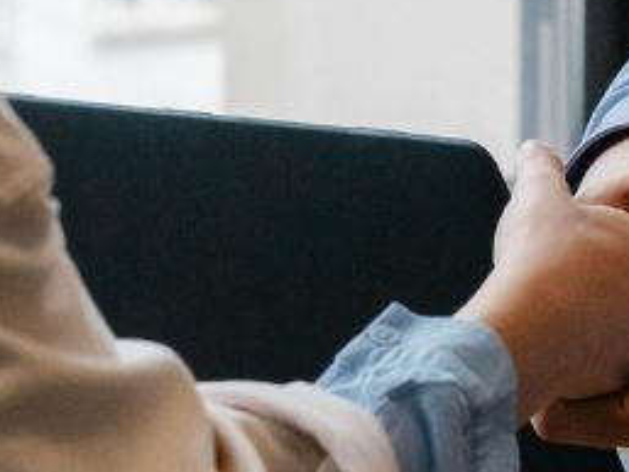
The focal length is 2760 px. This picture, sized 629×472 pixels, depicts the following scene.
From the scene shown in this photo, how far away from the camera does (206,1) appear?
355 cm

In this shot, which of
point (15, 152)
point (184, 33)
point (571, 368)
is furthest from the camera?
point (184, 33)

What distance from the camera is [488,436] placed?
1.03 m

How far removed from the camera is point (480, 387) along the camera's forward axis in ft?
3.39

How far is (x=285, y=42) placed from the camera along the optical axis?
3.64m

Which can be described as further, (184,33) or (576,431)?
(184,33)

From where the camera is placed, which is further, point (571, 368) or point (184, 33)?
point (184, 33)

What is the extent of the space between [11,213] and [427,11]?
2866 mm

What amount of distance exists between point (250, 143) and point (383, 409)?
0.44 m

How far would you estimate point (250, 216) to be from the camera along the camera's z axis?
55.9 inches

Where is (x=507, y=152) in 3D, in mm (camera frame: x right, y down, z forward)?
(259, -112, 3700)

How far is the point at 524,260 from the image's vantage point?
123cm

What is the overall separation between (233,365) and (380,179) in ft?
0.59

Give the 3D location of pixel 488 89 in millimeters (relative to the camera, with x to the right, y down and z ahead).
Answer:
(232, -196, 3682)

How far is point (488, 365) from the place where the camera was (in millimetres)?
1050

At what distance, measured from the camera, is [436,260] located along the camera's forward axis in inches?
52.7

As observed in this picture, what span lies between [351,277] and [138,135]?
0.53ft

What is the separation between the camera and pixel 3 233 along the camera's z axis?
81 centimetres

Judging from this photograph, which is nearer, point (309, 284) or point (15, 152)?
point (15, 152)

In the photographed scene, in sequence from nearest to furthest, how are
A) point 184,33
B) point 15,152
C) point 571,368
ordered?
point 15,152
point 571,368
point 184,33

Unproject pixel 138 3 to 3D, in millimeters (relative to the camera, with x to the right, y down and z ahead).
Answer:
(-221, -291, 3456)

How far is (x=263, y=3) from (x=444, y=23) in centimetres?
25

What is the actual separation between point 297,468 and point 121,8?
8.28ft
